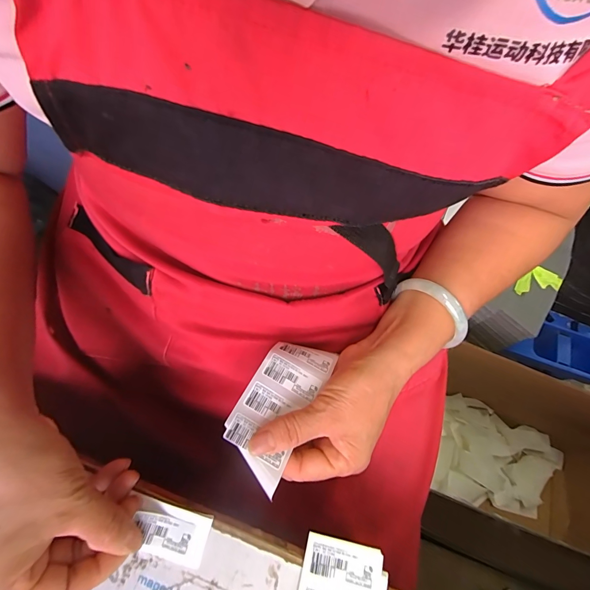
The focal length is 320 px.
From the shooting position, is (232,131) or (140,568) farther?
(140,568)

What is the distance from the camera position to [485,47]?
134 mm

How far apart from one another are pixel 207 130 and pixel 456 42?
113mm

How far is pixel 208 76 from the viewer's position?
141 millimetres

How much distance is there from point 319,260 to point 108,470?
0.216 metres

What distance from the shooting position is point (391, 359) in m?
0.236

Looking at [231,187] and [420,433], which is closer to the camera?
[231,187]

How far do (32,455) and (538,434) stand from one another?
3.688 ft

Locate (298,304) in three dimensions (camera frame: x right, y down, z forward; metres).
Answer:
(0.003, 0.007, 0.247)

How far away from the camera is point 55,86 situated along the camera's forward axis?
14.1cm

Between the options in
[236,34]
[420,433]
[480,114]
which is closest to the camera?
[236,34]

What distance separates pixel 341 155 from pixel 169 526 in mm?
273

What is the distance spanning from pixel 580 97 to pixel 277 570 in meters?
0.332

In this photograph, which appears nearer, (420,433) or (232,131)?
(232,131)

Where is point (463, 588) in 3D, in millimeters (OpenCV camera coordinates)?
(366, 635, 698)

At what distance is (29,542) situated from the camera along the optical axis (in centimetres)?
17.9

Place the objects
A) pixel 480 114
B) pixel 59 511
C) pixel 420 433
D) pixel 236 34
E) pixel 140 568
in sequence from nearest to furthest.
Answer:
1. pixel 236 34
2. pixel 480 114
3. pixel 59 511
4. pixel 140 568
5. pixel 420 433

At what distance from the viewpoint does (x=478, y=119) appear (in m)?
0.155

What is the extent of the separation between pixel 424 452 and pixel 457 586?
64.2cm

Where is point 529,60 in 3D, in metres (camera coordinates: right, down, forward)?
(0.099, -0.098, 0.136)

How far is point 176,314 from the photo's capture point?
25.9 centimetres

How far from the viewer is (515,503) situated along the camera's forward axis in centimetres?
87.1

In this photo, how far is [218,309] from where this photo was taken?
0.249 metres
